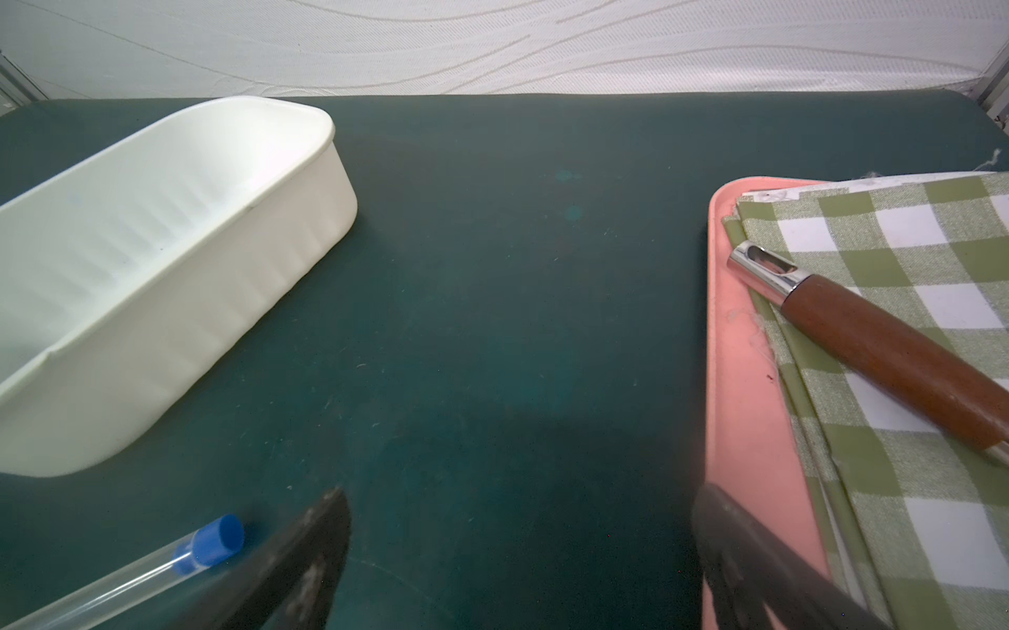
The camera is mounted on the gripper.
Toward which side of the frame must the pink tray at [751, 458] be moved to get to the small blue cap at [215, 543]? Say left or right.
Left
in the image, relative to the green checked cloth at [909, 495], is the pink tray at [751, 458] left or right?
Left
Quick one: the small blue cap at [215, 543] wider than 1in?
No
